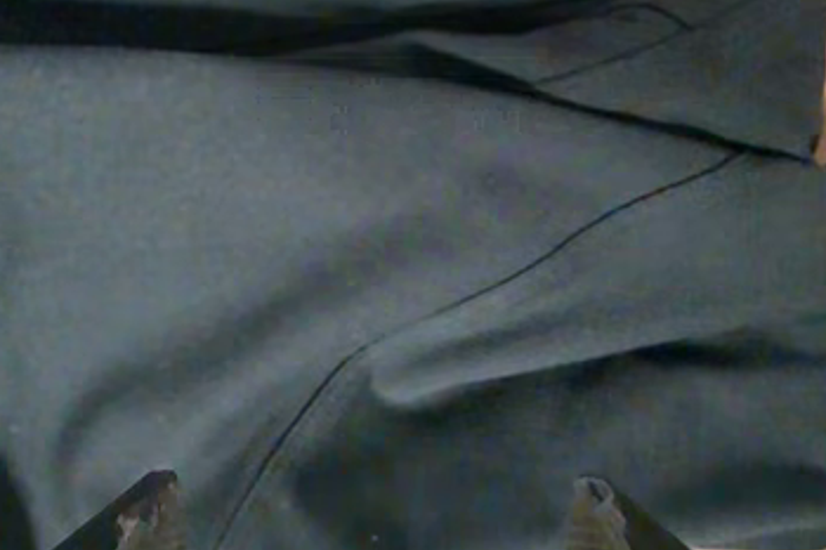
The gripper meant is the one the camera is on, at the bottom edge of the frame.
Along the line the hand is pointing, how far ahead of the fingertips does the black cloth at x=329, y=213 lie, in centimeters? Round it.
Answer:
Around 8 centimeters to go.
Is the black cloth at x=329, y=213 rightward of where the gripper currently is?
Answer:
no
